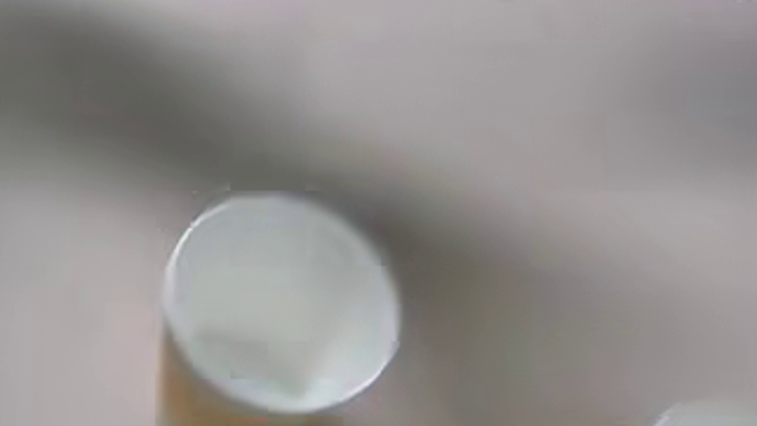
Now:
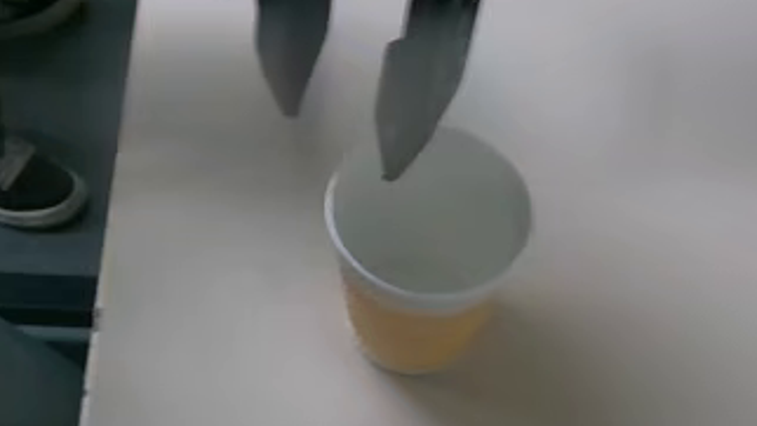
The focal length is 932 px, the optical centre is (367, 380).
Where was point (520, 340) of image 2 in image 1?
out of view
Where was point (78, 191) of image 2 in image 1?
out of view
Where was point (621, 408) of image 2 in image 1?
out of view
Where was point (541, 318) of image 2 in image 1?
out of view
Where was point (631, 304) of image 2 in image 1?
out of view
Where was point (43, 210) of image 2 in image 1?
out of view
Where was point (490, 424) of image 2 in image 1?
out of view
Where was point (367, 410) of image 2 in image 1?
out of view
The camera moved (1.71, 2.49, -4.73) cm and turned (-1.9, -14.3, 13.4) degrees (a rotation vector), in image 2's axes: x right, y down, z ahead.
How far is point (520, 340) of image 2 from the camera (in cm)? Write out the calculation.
In image 1: out of view, so can't triangulate
Estimated depth: about 39.5 cm
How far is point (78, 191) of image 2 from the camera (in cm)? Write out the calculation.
In image 1: out of view, so can't triangulate
Estimated depth: about 121.0 cm
